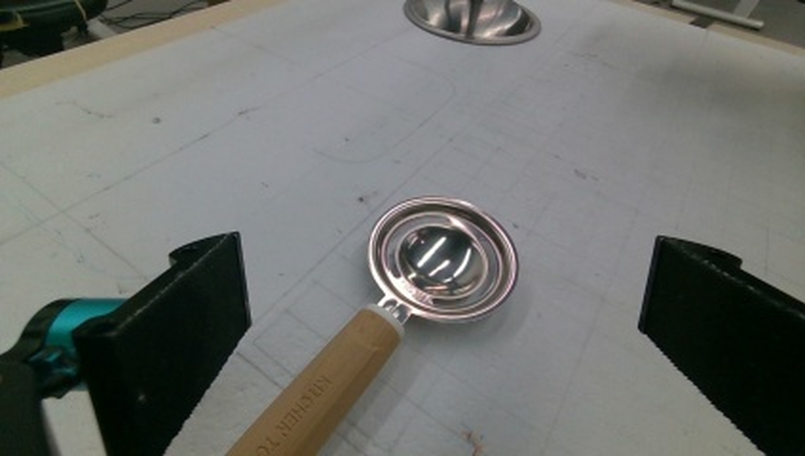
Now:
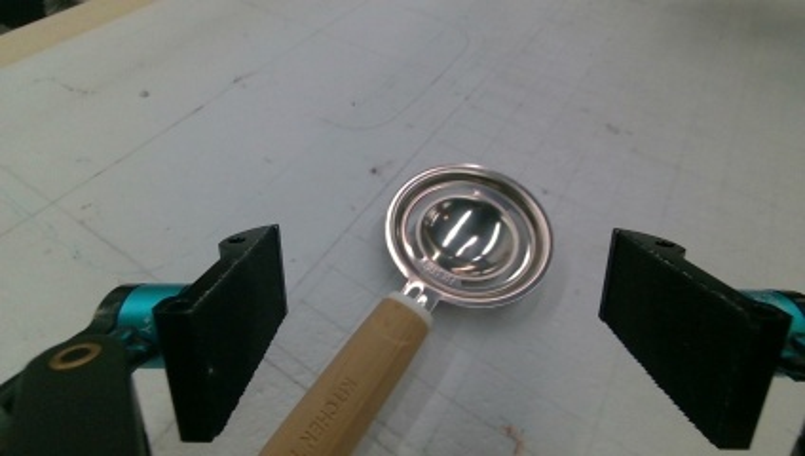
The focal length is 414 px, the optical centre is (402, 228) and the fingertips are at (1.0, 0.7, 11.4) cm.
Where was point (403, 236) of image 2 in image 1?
[383, 256]
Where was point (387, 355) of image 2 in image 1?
[361, 357]
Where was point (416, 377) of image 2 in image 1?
[386, 383]
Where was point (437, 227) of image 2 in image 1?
[414, 250]
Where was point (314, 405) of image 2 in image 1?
[290, 400]
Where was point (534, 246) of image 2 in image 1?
[501, 271]
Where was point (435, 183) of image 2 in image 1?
[415, 212]
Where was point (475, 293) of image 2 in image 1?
[445, 310]
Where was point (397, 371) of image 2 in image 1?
[369, 373]
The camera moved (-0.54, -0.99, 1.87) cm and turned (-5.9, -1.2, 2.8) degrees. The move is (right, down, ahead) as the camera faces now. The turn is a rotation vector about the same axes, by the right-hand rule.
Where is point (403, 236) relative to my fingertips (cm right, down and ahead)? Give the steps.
In image 1: (383, 256)
Lens distortion: small
Corrected for the turn = (383, 256) rotated by (5.9, 1.2, -2.8) degrees = (392, 214)
Parallax in y = 214 − 236 = -22 px
Pixels from centre = 214 − 228 = -14 px
Depth = (focal length × move down − pixels from centre × move ahead) / parallax = (414 × (-0.99) − (-14) × 1.87) / (-22) = (-409.86 − (-26.18)) / (-22) = -383.68 / (-22) = 17.4 cm
Right of the camera = (x − centre x) × depth / focal length = (403 − 402) × 17.4 / 414 = 0.0 cm
Down from the camera = (y − centre y) × depth / focal length = (236 − 228) × 17.4 / 414 = 0.3 cm
Offset = (right, down, depth) − fingertips = (0.0, 0.3, 17.4) − (1.0, 0.7, 11.4) = (-1.0, -0.4, 6.0) cm
Would the fingertips close on that exact spot? no
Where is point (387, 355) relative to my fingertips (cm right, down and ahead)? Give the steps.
In image 1: (361, 357)
Lens distortion: small
Corrected for the turn = (361, 357) rotated by (5.9, 1.2, -2.8) degrees = (376, 313)
Parallax in y = 313 − 355 = -42 px
Pixels from centre = 313 − 228 = 85 px
Depth = (focal length × move down − pixels from centre × move ahead) / parallax = (414 × (-0.99) − 85 × 1.87) / (-42) = (-409.86 − 158.95) / (-42) = -568.81 / (-42) = 13.5 cm
Right of the camera = (x − centre x) × depth / focal length = (387 − 402) × 13.5 / 414 = -0.5 cm
Down from the camera = (y − centre y) × depth / focal length = (355 − 228) × 13.5 / 414 = 4.1 cm
Offset = (right, down, depth) − fingertips = (-0.5, 4.1, 13.5) − (1.0, 0.7, 11.4) = (-1.5, 3.4, 2.1) cm
Would the fingertips close on that exact spot? no
